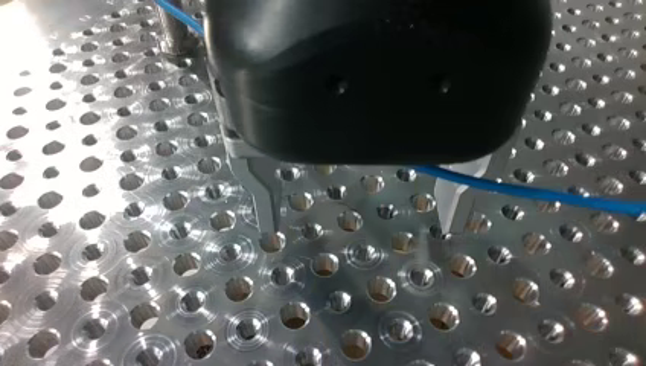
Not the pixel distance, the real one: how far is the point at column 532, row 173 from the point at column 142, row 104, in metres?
approximately 0.165 metres

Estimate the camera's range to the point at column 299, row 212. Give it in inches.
approximately 6.5 inches

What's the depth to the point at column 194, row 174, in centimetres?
approximately 17.7 centimetres

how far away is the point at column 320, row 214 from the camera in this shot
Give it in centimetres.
approximately 16.6 centimetres

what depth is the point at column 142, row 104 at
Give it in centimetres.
approximately 20.3 centimetres

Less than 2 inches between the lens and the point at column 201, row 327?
no

